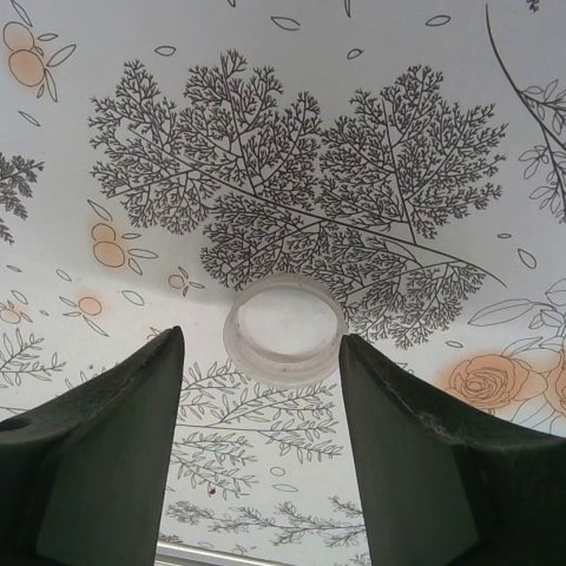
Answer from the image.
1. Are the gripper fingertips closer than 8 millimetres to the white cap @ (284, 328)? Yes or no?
No
